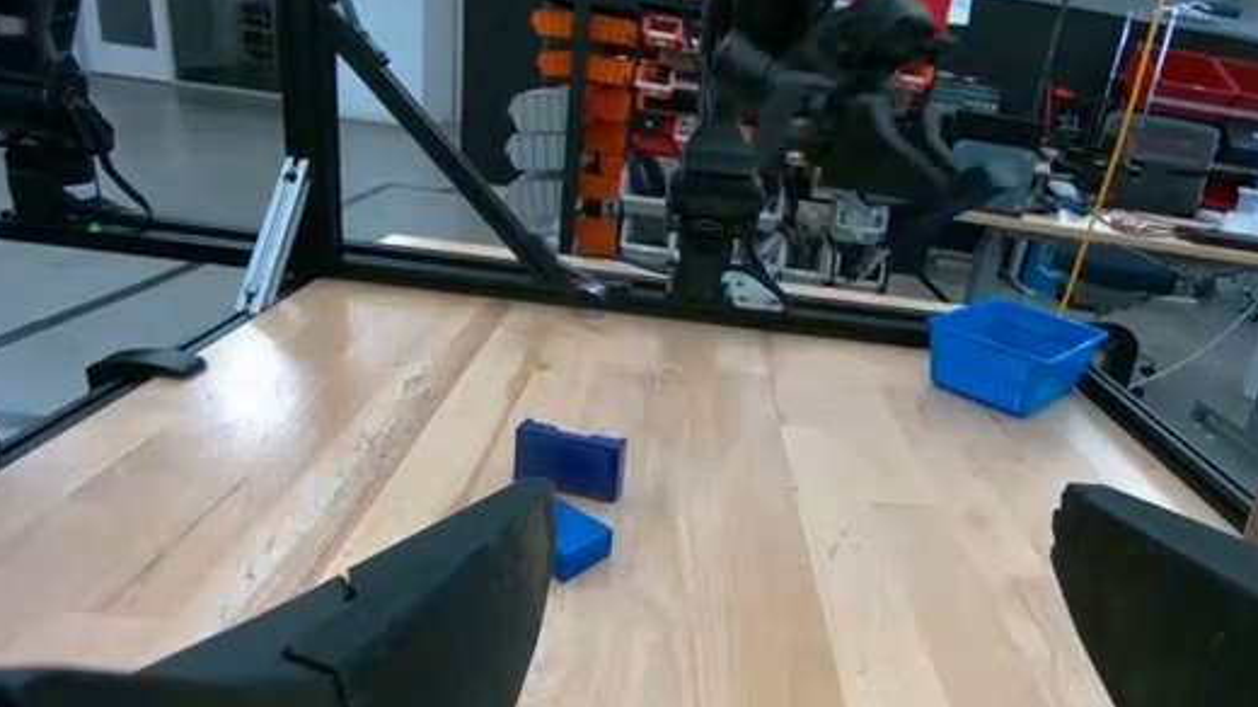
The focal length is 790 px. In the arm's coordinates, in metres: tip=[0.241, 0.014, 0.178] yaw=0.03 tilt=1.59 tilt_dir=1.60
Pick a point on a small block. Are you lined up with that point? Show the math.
Small block: pixel (584, 538)
Spot straight below the gripper: below the picture
Offset right in the picture ≈ -0.062 m
Offset up in the picture ≈ 0.239 m
Picture right, in the arm's axes = (cos(yaw), sin(yaw)) = (cos(0.03), sin(0.03)) = (1.000, 0.030)
Picture up, in the arm's axes = (-sin(yaw), cos(yaw)) = (-0.030, 1.000)
Move = offset right × picture right + offset up × picture up = -0.062 × (1.000, 0.030) + 0.239 × (-0.030, 1.000) = (-0.069, 0.237) m
Goal = tip + move = (0.241, 0.014) + (-0.069, 0.237) = (0.172, 0.251) m
Length of the move = √((-0.069)² + 0.237²) = 0.247 m
Lined up (within 0.02 m)? 0.247 ≥ 0.02, so no
